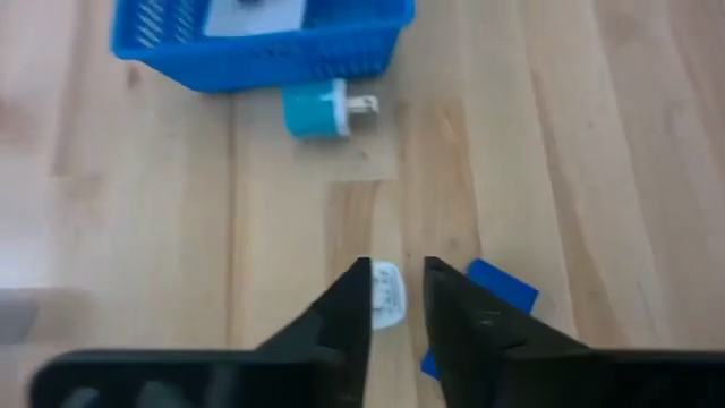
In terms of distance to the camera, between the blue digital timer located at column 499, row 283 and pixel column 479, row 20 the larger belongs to pixel column 479, row 20.
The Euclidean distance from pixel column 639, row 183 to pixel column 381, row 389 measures 184 mm.
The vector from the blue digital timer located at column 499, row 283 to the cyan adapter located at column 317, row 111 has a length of 131 mm.
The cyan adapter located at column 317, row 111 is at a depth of 197 mm.
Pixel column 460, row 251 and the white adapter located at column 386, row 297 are 59 mm apart.
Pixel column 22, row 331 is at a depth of 211 mm.
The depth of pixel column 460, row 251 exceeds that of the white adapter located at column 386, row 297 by 36 mm.
